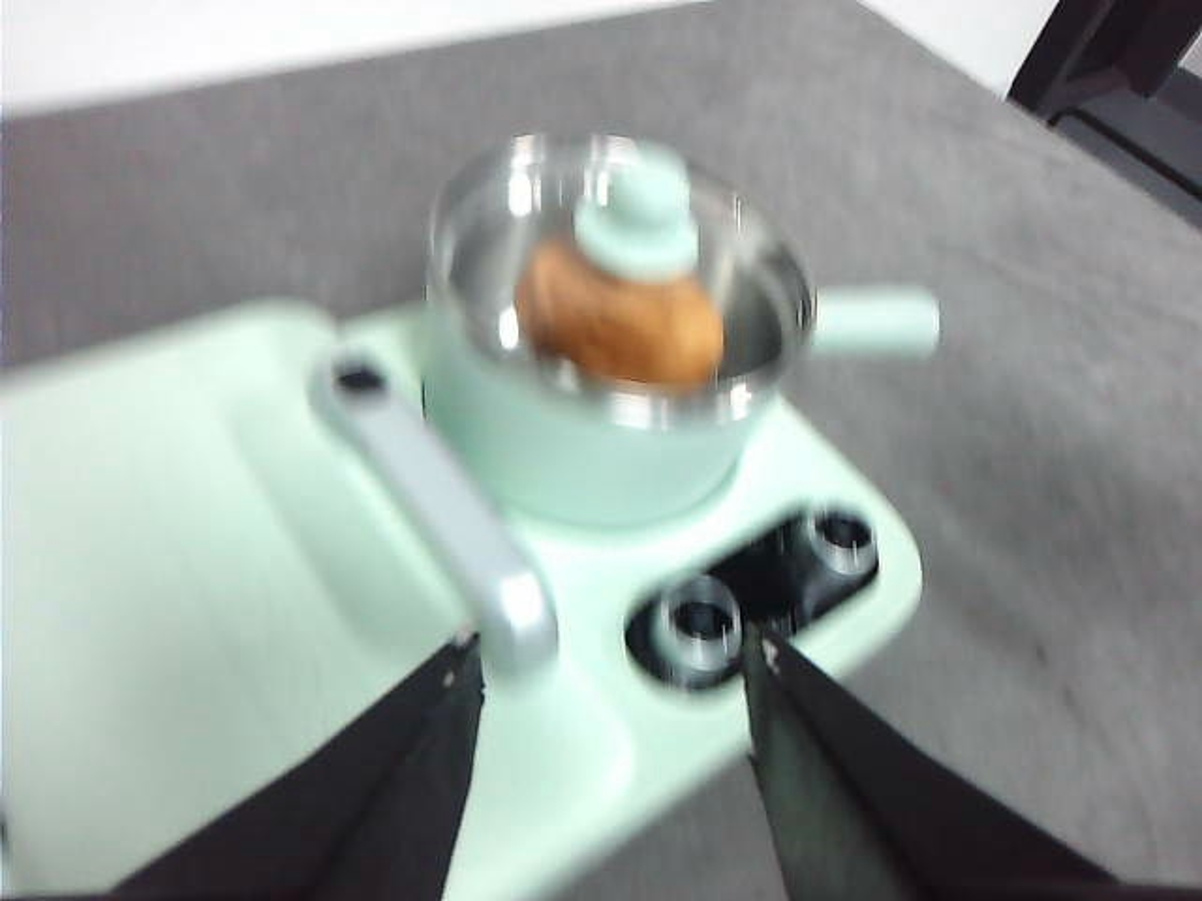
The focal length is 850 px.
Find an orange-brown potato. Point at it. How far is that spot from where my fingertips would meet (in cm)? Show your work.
Where the fingertips would meet: pixel (622, 656), depth ≈ 12.3 cm
Orange-brown potato: pixel (620, 314), depth ≈ 33.1 cm
Ahead = object depth − fingertip depth = 33.1 − 12.3 = 20.8 cm
Right of the fingertips ≈ 0.1 cm
Down from the fingertips ≈ -8.3 cm
Distance = √(ahead² + right² + down²) = √(20.8² + 0.1² + (-8.3)²) = 22.4 cm
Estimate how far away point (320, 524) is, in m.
0.309
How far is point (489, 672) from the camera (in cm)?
28.2
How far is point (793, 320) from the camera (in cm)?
35.7
